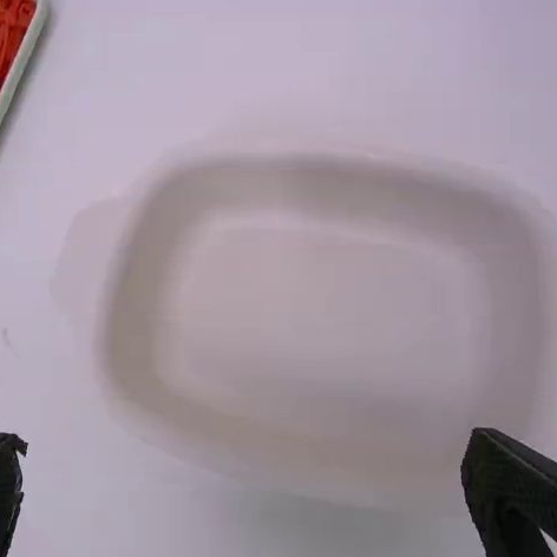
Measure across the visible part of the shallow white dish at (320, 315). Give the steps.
Actual size: about 18.2 cm
Opposite edges: (112, 304), (551, 348)
Size in pixels = sqrt((551 - 112)^2 + (348 - 304)^2) = 441 px
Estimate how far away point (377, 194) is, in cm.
22.4
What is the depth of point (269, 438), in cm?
21.1
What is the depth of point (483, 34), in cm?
26.3
